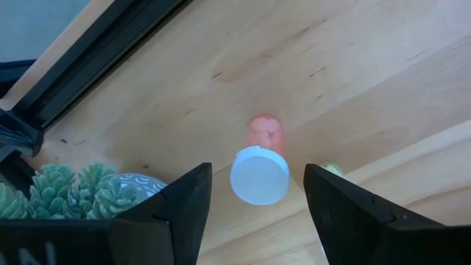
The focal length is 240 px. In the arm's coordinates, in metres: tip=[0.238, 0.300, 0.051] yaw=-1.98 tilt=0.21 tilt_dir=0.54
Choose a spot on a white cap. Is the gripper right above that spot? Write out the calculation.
White cap: at (260, 169)
Where the gripper would land: (259, 176)
Error right in the picture ≈ 0.002 m
Error up in the picture ≈ 0.006 m
Picture right, in the arm's axes = (cos(yaw), sin(yaw)) = (cos(-1.98), sin(-1.98)) = (-0.398, -0.917)
Picture up, in the arm's axes = (-sin(yaw), cos(yaw)) = (0.917, -0.398)
Move = error right × picture right + error up × picture up = 0.002 × (-0.398, -0.917) + 0.006 × (0.917, -0.398) = (0.005, -0.004) m
Target = tip + move = (0.238, 0.300) + (0.005, -0.004) = (0.243, 0.296) m
Length of the move = √(0.005² + (-0.004)²) = 0.006 m
Lined up (within 0.02 m)? 0.006 < 0.02, so yes
